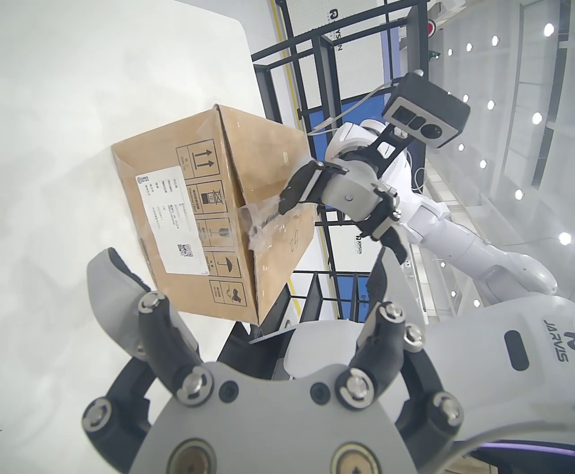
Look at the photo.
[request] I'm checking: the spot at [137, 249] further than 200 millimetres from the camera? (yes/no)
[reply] Yes
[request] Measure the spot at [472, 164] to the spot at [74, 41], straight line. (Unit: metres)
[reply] 6.018 metres
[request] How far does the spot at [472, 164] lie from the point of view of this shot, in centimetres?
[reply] 419.6 centimetres
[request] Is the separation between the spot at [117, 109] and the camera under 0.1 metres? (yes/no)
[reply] No
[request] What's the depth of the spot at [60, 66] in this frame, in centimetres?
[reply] 19.9 centimetres
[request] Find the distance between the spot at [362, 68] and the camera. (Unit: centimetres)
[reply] 223.7 centimetres
